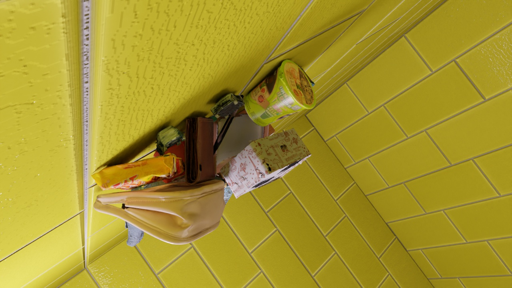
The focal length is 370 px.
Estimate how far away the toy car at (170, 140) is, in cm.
61.0
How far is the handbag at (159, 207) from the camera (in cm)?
68.9
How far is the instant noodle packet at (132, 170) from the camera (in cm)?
60.7
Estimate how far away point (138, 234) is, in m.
0.814
